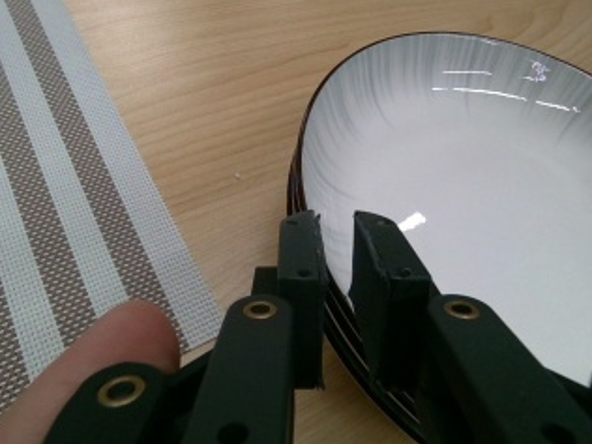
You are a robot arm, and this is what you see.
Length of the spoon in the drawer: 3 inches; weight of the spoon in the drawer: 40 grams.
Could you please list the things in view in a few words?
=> Stacked plates, striped placemat, table, black gripper, fingertip
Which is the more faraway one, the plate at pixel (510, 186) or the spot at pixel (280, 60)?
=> The spot at pixel (280, 60).
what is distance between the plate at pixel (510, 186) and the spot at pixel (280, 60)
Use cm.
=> 13.8 cm.
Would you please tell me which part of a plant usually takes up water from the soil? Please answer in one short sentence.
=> A plant usually takes up water from the soil through its roots.
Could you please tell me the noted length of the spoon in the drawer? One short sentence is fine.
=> The noted length of the spoon in the drawer is 3 inches.
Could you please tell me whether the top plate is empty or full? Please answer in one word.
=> Empty
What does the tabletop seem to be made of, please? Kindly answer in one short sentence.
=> The tabletop seems to be made of light-coloured wood.
